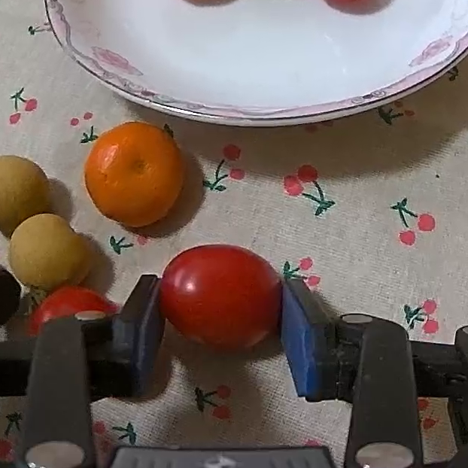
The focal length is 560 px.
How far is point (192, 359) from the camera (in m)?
0.168
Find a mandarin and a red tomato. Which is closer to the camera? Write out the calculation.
Mandarin: pixel (136, 162), depth ~ 17.8 cm
Red tomato: pixel (220, 295), depth ~ 13.4 cm
Comparison: 13.4 < 17.8
Closer: red tomato
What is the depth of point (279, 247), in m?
0.181
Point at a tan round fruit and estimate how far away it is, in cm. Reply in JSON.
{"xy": [7, 189], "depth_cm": 18.2}
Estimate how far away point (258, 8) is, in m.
0.226
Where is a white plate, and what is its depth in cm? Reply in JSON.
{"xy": [236, 53], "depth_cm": 21.7}
